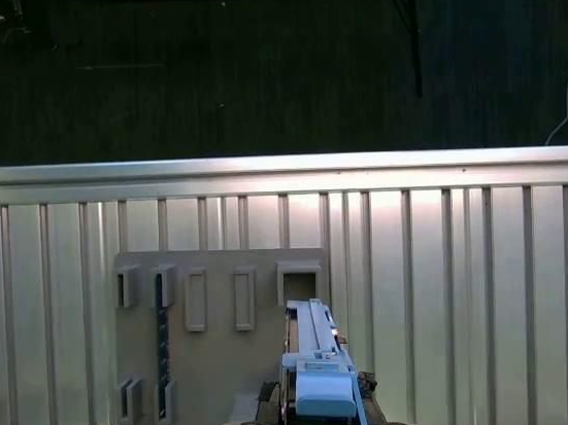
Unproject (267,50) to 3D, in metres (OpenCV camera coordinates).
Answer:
(-0.048, -0.478, 1.226)

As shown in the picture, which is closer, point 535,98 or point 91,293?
point 91,293

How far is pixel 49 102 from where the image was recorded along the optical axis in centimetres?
123.8

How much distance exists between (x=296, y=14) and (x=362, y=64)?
244 mm

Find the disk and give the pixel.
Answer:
(316, 353)

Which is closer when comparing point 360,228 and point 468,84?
point 360,228

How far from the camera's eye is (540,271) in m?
0.39

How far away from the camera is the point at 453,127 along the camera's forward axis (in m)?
1.21

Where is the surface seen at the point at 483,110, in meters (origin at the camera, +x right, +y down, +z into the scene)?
(0.594, -0.303, 1.211)

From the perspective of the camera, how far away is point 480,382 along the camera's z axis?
1.282ft

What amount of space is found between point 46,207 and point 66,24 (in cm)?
108.4

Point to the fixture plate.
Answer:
(220,359)

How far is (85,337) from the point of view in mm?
399

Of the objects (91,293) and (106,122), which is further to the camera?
(106,122)

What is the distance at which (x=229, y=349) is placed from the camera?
387mm

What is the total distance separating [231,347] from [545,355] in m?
0.31

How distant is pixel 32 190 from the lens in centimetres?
40.5

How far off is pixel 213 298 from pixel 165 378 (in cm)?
8.7

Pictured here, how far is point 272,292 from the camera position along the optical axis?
1.274ft
